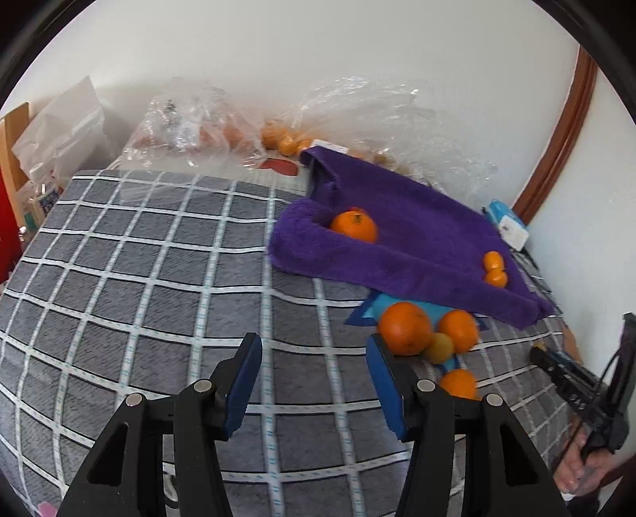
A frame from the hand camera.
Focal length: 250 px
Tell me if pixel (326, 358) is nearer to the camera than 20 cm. yes
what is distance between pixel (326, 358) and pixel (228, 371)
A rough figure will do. Around 8 cm.
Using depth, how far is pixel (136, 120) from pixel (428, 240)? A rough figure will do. Around 58 cm.
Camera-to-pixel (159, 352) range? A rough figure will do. About 12 cm.
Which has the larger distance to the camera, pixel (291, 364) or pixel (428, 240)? Pixel (428, 240) lies farther out.
